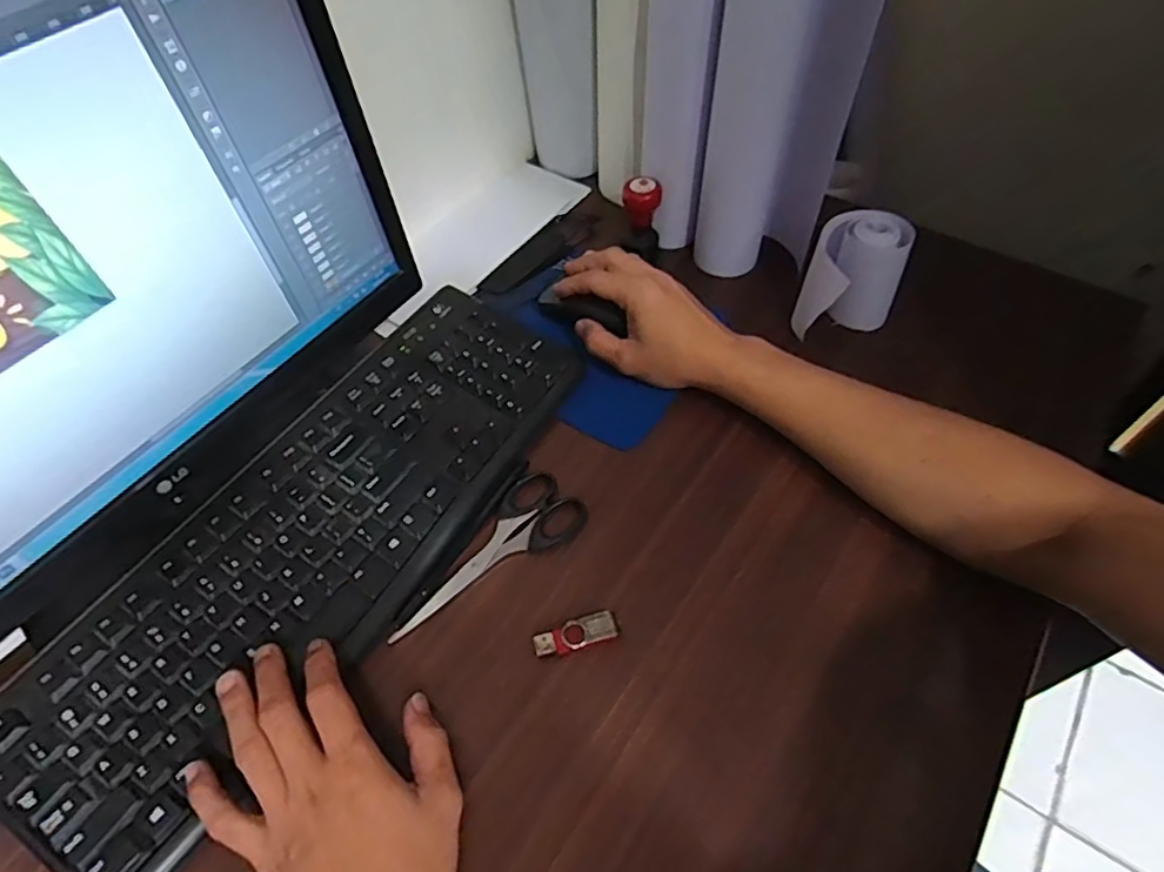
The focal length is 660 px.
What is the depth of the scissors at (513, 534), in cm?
44.9
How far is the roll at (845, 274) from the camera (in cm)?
54.1
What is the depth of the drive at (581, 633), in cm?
41.6
